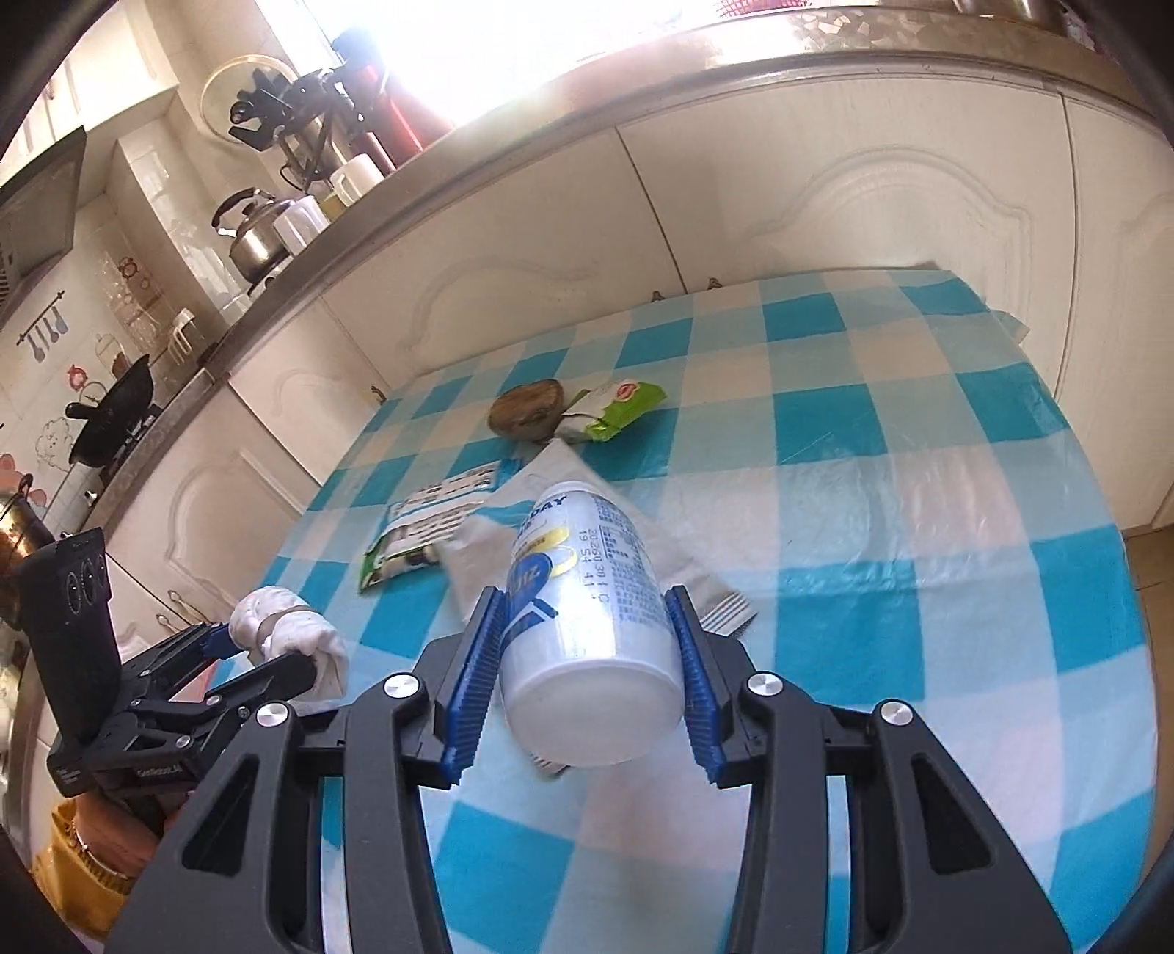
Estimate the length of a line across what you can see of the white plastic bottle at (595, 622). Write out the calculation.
Physical size ≈ 3.8 cm
Edges: (504, 639), (666, 609)
Apparent size = √((666 - 504)² + (639 - 609)²) = 165 px
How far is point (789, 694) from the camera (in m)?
0.073
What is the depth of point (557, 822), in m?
0.127
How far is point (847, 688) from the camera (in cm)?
12.1
